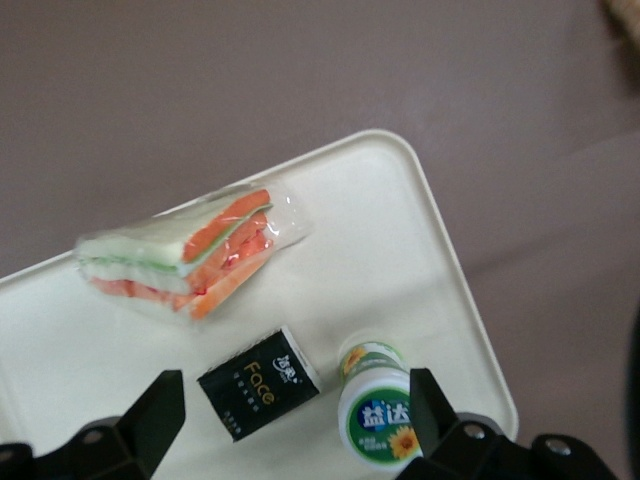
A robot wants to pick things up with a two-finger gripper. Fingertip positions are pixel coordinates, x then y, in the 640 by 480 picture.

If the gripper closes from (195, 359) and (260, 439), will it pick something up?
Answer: Yes

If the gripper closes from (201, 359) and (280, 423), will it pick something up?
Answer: Yes

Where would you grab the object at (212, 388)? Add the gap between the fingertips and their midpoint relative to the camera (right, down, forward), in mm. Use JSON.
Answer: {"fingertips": [[206, 347], [277, 431]], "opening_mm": 83, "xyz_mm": [-63, 114, 293]}

